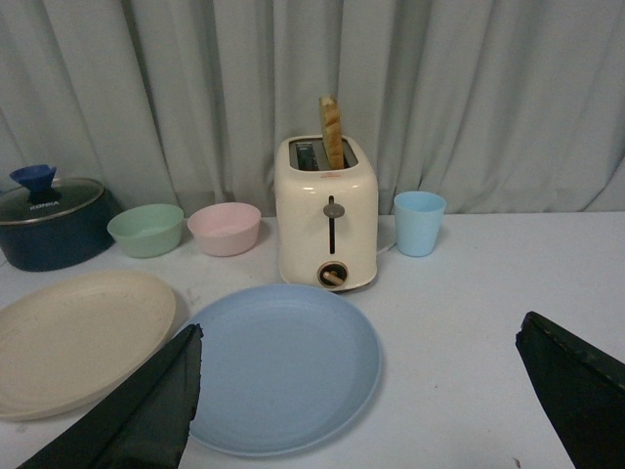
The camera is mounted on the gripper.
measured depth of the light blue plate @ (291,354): 432mm
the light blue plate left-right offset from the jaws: left 33mm
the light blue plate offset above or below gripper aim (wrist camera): down 257mm
